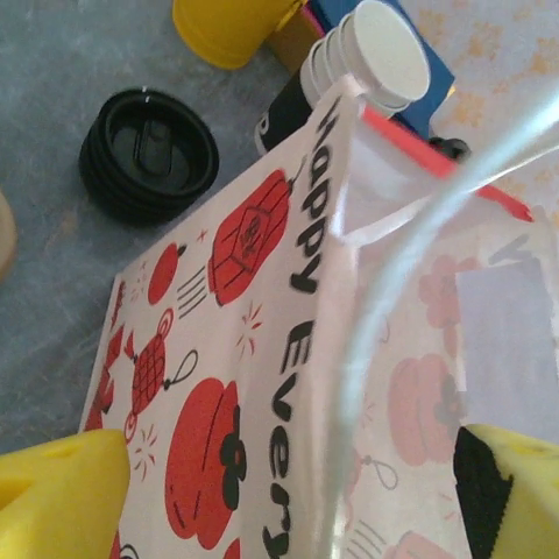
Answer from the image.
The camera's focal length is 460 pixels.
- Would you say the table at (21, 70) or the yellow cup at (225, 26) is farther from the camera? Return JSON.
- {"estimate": "yellow cup"}
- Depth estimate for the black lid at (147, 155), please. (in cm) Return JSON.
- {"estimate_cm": 33.5}
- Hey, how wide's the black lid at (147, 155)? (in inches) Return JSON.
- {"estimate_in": 3.9}
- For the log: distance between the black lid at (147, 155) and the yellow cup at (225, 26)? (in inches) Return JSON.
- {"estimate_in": 7.1}
